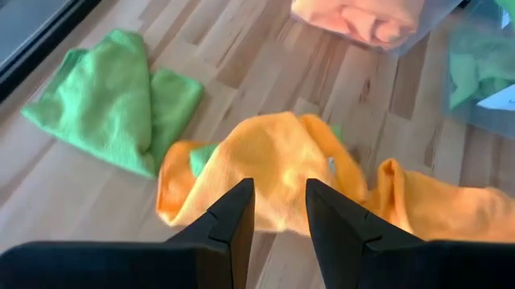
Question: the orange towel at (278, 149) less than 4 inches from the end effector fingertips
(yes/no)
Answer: no

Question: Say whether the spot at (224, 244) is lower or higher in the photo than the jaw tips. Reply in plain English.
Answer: The spot at (224, 244) is lower in the photo.

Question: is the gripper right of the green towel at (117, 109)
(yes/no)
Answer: yes

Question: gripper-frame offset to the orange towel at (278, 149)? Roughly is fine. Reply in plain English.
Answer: Using the gripper's own axes, the move from the fingertips to the orange towel at (278, 149) is 1 centimetre to the right, 5 centimetres down and 20 centimetres forward.

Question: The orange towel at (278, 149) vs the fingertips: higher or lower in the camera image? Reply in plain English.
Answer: In the camera image, the orange towel at (278, 149) appears higher than the fingertips.

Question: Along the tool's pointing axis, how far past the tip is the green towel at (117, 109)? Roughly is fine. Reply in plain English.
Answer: In the gripper's forward direction, the gap from the tips to the green towel at (117, 109) measures 23 centimetres.

